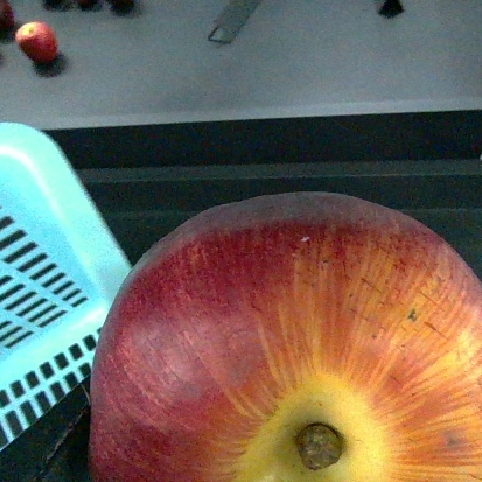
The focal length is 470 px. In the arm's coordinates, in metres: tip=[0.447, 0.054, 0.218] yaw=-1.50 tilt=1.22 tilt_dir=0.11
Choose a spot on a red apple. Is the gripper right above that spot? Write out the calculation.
Red apple: at (307, 377)
Going straight down, the gripper lands at: (291, 380)
Gap right in the image ≈ 0.003 m
Gap up in the image ≈ -0.017 m
Image right, in the arm's axes = (cos(yaw), sin(yaw)) = (cos(-1.50), sin(-1.50)) = (0.071, -0.997)
Image up, in the arm's axes = (-sin(yaw), cos(yaw)) = (0.997, 0.071)
Move = gap right · image right + gap up · image up = 0.003 · (0.071, -0.997) + (-0.017) · (0.997, 0.071) = (-0.017, -0.004) m
Goal = tip + move = (0.447, 0.054) + (-0.017, -0.004) = (0.430, 0.050) m
Length of the move = √((-0.017)² + (-0.004)²) = 0.017 m
Lined up (within 0.02 m)? 0.017 < 0.02, so yes
